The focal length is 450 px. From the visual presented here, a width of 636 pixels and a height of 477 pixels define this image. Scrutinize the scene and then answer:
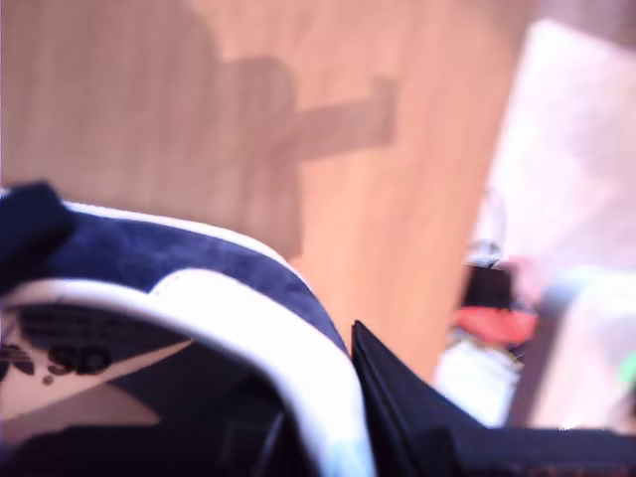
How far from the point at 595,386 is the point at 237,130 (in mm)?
237

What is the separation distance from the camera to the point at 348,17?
0.532 ft

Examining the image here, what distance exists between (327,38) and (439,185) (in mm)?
73

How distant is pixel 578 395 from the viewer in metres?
0.251

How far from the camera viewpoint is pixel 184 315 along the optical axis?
0.082 meters

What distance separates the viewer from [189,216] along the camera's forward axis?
0.160m

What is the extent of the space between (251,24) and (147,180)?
6.3 centimetres

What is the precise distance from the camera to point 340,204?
17.7 centimetres

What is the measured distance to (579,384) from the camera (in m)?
0.249

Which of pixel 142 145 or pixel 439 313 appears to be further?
pixel 439 313

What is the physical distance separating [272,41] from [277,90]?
0.016 metres

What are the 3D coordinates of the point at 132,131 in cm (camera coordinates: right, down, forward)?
(-6.3, -3.5, 14.9)

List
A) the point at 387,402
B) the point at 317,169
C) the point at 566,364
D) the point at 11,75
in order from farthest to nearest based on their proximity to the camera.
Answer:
1. the point at 566,364
2. the point at 317,169
3. the point at 11,75
4. the point at 387,402

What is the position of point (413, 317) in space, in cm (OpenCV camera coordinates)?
(4.0, 3.5, 19.9)

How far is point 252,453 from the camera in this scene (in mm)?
67

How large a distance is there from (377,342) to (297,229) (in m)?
0.069

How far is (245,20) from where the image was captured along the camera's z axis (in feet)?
0.499

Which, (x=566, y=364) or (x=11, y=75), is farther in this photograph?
(x=566, y=364)

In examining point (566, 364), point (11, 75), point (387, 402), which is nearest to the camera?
point (387, 402)

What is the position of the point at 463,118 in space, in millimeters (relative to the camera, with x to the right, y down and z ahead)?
(57, -49, 185)

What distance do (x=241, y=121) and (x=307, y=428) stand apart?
111 mm

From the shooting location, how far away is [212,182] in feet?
0.525

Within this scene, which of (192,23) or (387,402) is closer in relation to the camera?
(387,402)
